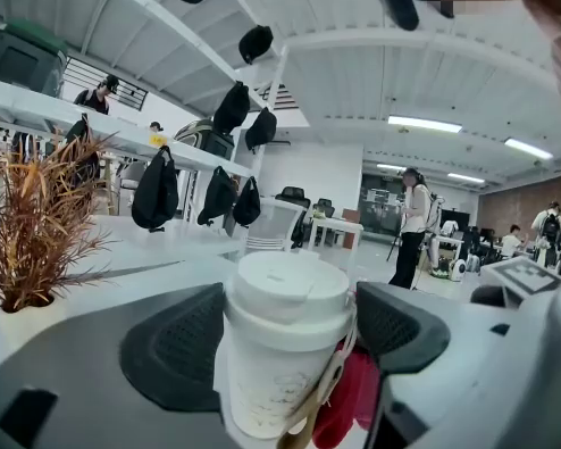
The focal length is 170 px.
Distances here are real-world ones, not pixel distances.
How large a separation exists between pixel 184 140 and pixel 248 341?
1.029 m

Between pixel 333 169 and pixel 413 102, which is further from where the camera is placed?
pixel 333 169

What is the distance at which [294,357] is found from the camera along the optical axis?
0.246 ft

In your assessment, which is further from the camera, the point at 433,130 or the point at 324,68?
the point at 433,130

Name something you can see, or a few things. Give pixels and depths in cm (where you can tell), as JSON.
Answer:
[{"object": "cloth", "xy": [349, 402]}, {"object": "cup", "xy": [283, 352], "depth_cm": 7.4}]

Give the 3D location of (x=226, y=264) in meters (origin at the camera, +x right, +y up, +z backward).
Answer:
(-0.183, -0.137, -0.572)

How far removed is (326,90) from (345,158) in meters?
2.096

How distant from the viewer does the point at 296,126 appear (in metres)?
3.491

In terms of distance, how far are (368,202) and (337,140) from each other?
2023 mm

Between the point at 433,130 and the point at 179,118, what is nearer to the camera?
the point at 433,130

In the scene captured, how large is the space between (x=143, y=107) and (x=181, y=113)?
160.5cm

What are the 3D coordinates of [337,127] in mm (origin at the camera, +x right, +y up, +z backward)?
(1223, 2045, -3184)

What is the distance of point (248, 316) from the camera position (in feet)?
0.253

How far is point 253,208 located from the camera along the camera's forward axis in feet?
3.098

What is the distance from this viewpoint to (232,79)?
61.0 cm

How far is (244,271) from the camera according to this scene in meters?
0.089

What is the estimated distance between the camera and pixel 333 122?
310.4cm

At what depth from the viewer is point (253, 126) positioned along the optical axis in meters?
0.791
